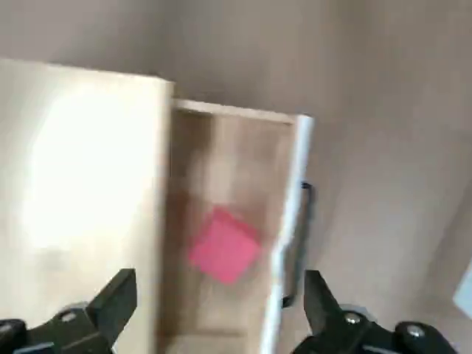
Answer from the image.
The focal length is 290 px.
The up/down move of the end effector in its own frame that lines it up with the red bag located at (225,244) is 44 mm down.
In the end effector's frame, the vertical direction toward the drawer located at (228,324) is down.
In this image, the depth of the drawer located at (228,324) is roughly 475 mm.
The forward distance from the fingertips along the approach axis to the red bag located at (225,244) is 169 mm.
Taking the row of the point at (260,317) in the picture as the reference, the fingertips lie above it.
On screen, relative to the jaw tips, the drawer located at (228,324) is lower.
